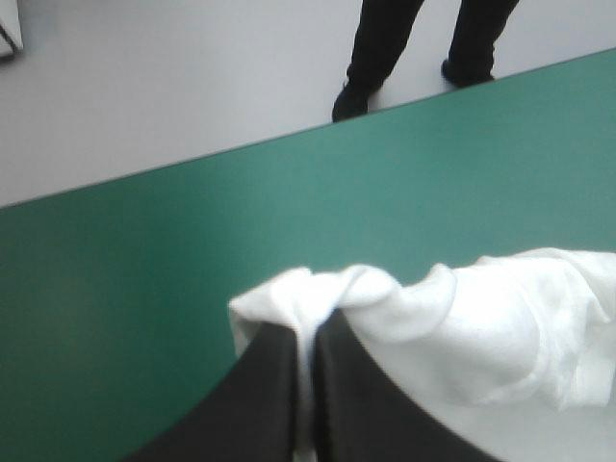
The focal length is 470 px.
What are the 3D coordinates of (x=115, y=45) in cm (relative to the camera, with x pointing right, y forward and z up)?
(-63.4, 161.2, 54.3)

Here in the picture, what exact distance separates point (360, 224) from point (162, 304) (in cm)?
20.5

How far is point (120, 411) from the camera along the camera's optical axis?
0.403m

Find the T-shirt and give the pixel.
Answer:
(501,327)

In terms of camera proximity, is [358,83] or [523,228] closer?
[523,228]

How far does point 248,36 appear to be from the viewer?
1.596 m

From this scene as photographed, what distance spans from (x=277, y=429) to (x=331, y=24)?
166.1 centimetres

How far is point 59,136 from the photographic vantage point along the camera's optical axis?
145.0 centimetres

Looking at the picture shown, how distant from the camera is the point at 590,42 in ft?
4.757

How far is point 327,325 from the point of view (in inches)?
3.94

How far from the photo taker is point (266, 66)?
1.525 meters

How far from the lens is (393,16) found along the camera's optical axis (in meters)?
1.047

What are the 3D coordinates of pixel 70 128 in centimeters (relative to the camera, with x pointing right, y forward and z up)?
(-71.0, 146.3, 24.0)

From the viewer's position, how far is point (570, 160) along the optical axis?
19.69 inches

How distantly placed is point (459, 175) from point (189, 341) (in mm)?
314

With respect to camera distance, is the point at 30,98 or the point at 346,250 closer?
the point at 346,250

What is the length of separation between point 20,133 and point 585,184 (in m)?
1.521

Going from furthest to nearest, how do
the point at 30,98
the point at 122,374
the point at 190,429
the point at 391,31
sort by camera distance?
the point at 30,98 > the point at 391,31 > the point at 122,374 > the point at 190,429
